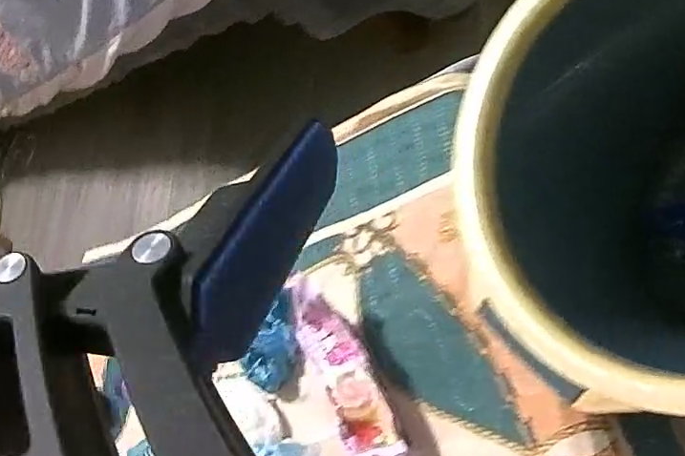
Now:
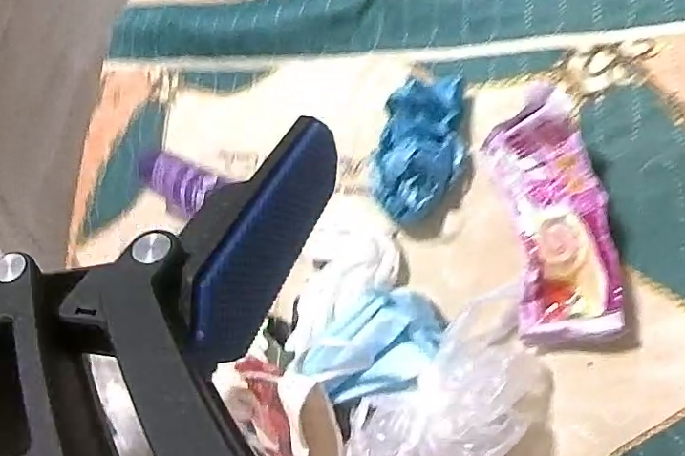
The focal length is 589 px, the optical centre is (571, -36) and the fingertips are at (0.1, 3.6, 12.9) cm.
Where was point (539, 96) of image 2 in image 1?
[322, 280]
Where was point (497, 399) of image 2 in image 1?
out of view
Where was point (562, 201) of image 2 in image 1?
[350, 359]
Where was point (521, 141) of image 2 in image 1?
[311, 320]
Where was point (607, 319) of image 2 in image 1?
[397, 445]
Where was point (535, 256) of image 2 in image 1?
[337, 403]
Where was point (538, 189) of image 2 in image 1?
[331, 353]
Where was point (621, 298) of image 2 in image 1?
[403, 427]
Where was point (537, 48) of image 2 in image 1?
[320, 239]
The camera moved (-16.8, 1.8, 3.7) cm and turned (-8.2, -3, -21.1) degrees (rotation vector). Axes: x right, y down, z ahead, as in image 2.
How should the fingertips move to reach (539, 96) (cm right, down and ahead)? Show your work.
Same point in image 1: (322, 280)
Lens distortion: too large to triangulate
Depth ~ 25.4 cm
Right of the camera = (x - centre x) * depth / focal length = (539 - 571) * 25.4 / 589 = -1.4 cm
Down from the camera = (y - centre y) * depth / focal length = (96 - (-36)) * 25.4 / 589 = 5.7 cm
From the fingertips = (right, down, depth) - fingertips = (-1.4, 5.7, 25.4) - (0.1, 3.6, 12.9) = (-1.5, 2.1, 12.5) cm
Is that point where the fingertips would close? no
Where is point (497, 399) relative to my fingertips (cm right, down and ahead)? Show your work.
Same point in image 1: out of view, so can't triangulate
Depth ~ 19.1 cm
Right of the camera ~ -3.0 cm
Down from the camera ~ 17.8 cm
From the fingertips = (right, down, depth) - fingertips = (-3.0, 17.8, 19.1) - (0.1, 3.6, 12.9) = (-3.1, 14.2, 6.2) cm
Is that point where the fingertips would close? no
